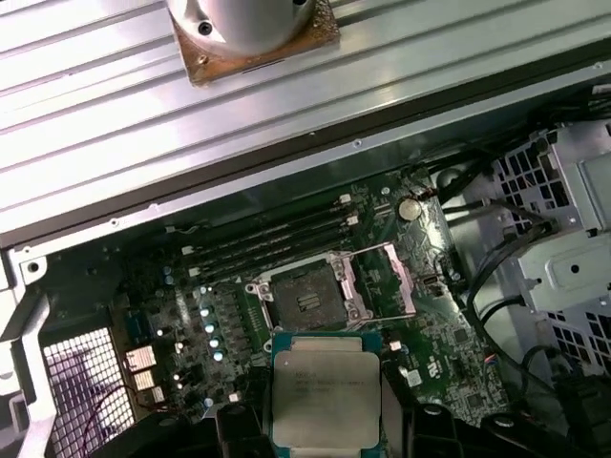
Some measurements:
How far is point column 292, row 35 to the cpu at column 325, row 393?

around 34.0cm

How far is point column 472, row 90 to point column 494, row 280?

around 21.7cm

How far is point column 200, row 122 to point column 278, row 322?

around 21.2cm

